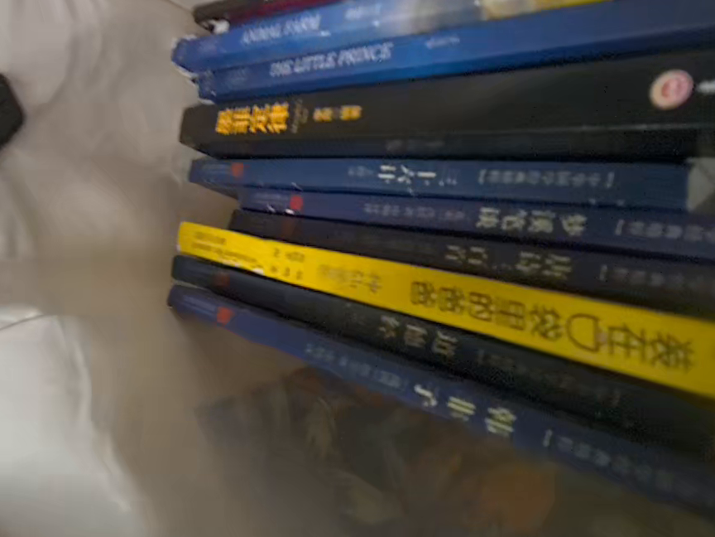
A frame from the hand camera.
Query: Camera-to-point at column 666, row 28 range (cm)?
Result: It's about 12 cm away.
Query: Estimate the camera's range to the books located at column 561, row 191. In cm, please.
Result: Somewhere near 14 cm.
Query: Distance of the point at column 434, row 187 from the lens (cm)?
Result: 15 cm, roughly.
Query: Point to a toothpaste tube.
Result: I don't see a toothpaste tube.
